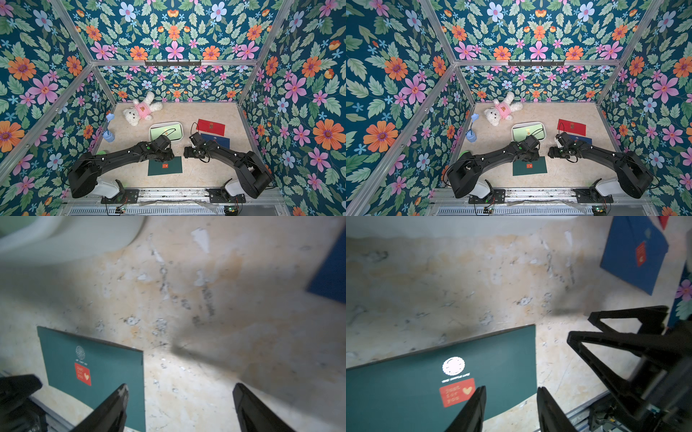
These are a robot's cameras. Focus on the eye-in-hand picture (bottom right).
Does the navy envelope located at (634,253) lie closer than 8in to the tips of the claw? no
